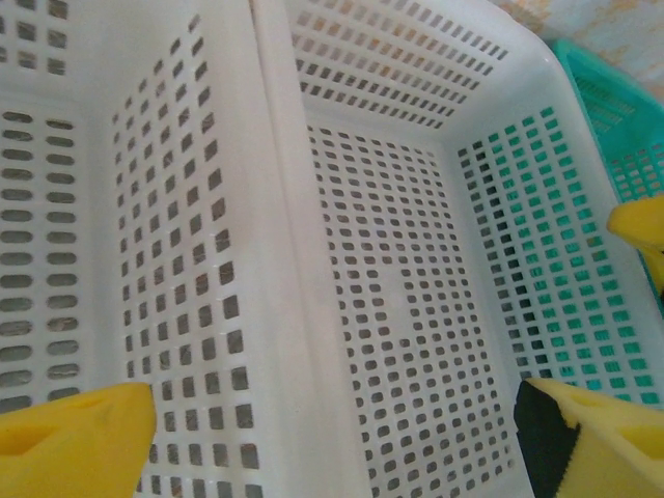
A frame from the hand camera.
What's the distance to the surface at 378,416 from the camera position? 24.2 centimetres
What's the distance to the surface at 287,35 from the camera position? 15.1 centimetres
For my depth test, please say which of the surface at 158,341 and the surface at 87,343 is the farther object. the surface at 87,343
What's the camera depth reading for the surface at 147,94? 16.5 centimetres
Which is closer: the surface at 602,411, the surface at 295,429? the surface at 602,411
